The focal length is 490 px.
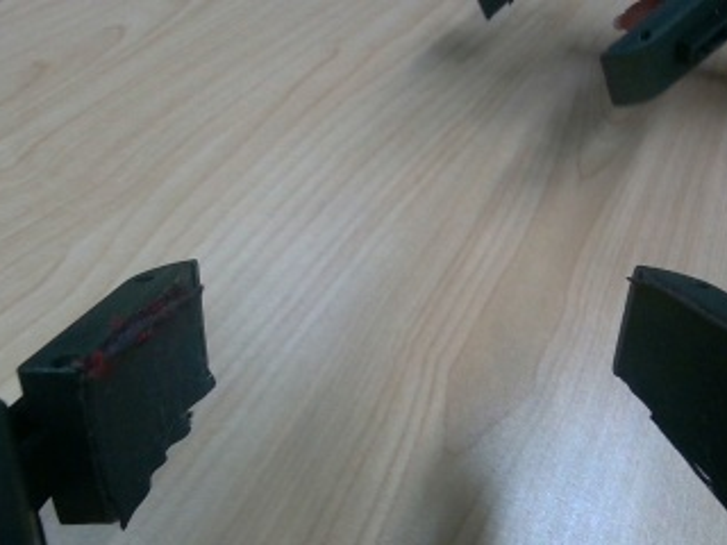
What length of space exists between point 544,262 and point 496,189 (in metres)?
0.037

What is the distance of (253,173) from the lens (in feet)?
0.607

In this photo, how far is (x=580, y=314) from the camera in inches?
6.17

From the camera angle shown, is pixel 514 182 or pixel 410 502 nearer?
pixel 410 502

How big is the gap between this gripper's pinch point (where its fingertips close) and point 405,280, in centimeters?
4.7

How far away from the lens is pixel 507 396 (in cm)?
13.8

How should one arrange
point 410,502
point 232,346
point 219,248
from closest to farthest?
point 410,502
point 232,346
point 219,248

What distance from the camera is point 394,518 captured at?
117 mm

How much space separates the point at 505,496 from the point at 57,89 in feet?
0.746

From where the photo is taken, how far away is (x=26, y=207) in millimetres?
167

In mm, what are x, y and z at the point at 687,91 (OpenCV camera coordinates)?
(162, -91, 245)

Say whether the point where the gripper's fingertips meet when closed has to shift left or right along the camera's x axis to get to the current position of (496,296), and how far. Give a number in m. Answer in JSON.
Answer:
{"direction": "right", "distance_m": 0.033}

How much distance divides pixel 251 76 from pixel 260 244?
100 mm

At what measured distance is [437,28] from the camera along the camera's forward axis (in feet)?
0.871

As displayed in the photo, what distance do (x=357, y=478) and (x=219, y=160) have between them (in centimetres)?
12.7

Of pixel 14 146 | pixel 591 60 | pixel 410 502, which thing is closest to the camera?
pixel 410 502

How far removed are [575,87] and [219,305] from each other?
0.200m

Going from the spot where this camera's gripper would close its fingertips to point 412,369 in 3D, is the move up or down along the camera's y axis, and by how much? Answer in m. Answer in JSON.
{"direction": "down", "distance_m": 0.020}

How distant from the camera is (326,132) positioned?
8.01 inches

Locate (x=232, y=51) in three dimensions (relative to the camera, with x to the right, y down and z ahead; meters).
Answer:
(-0.062, -0.106, 0.235)

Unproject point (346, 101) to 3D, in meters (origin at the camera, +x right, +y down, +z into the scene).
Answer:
(-0.008, -0.076, 0.218)

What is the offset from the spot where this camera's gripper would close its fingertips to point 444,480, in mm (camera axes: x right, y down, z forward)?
(10, 44, 9)

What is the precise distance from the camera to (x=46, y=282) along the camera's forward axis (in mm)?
149

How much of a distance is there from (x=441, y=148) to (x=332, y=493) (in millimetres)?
140

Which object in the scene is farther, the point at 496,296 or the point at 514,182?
the point at 514,182

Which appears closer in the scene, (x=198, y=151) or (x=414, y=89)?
(x=198, y=151)

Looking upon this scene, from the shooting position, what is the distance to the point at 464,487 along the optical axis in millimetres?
122
